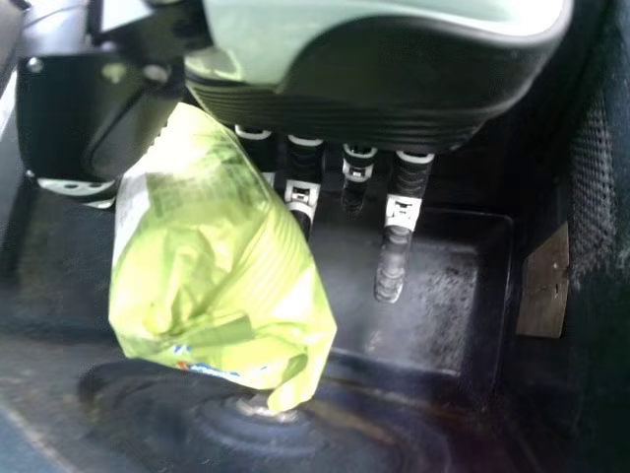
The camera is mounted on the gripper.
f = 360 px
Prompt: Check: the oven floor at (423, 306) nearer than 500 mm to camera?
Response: yep

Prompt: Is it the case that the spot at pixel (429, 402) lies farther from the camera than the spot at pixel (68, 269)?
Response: yep

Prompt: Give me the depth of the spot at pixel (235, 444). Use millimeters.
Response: about 160 mm

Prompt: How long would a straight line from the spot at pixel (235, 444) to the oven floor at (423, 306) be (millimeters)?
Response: about 248 mm

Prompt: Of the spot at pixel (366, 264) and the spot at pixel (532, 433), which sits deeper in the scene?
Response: the spot at pixel (366, 264)

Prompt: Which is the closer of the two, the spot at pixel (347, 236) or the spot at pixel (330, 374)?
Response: the spot at pixel (330, 374)

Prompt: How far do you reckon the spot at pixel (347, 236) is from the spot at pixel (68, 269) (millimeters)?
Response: about 289 mm

